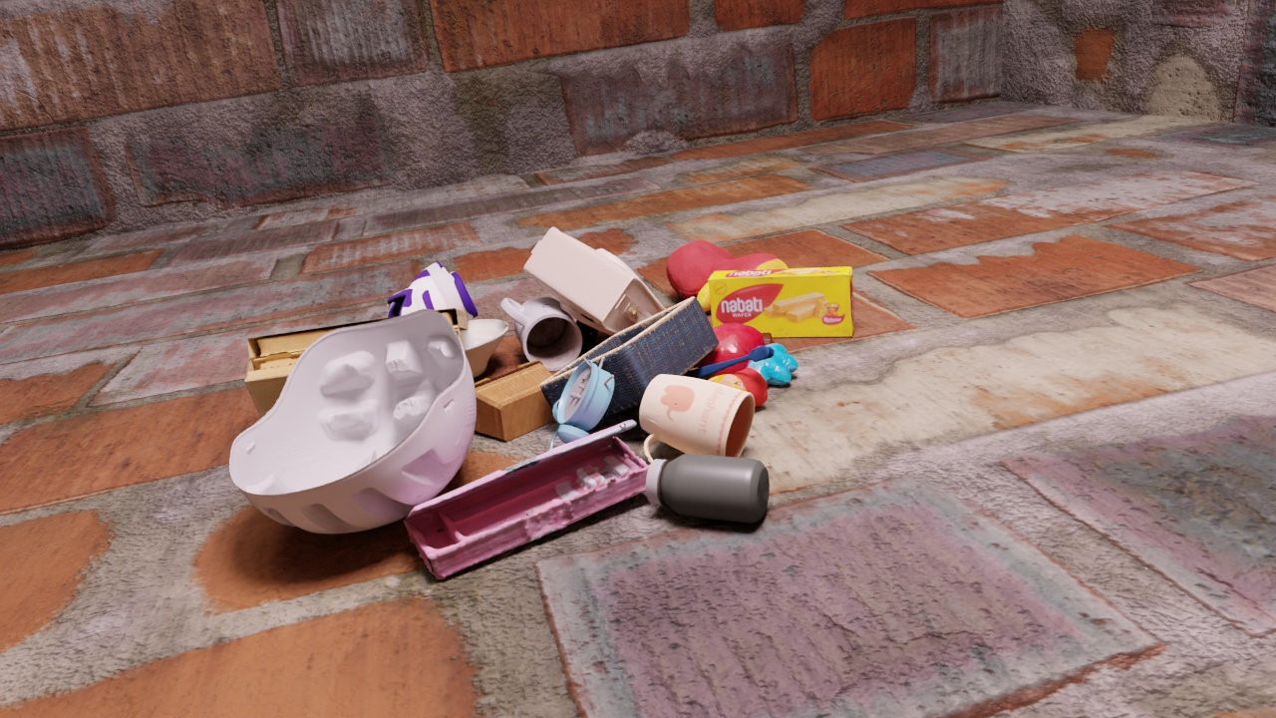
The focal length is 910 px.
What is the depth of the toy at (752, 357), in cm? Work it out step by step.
Edges: (700, 368), (792, 380)
Actual size ≈ 11.8 cm
Apparent size = √((792 - 700)² + (380 - 368)²) = 93 px
Depth = focal length · actual size / apparent size = 910 · 11.8 / 93 = 115.5 cm
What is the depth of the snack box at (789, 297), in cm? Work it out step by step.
Edges: (710, 304), (852, 301)
Actual size ≈ 20.1 cm
Apparent size = √((852 - 710)² + (304 - 301)²) = 142 px
Depth = focal length · actual size / apparent size = 910 · 20.1 / 142 = 128.8 cm
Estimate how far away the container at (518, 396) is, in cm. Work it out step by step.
Edges: (522, 365), (522, 435)
Actual size ≈ 8.4 cm
Apparent size = 435 - 365 = 70 px
Depth = focal length · actual size / apparent size = 910 · 8.4 / 70 = 109.2 cm
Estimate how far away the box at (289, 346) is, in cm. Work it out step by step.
Edges: (253, 404), (465, 315)
Actual size ≈ 28.1 cm
Apparent size = √((465 - 253)² + (404 - 315)²) = 230 px
Depth = focal length · actual size / apparent size = 910 · 28.1 / 230 = 111.2 cm
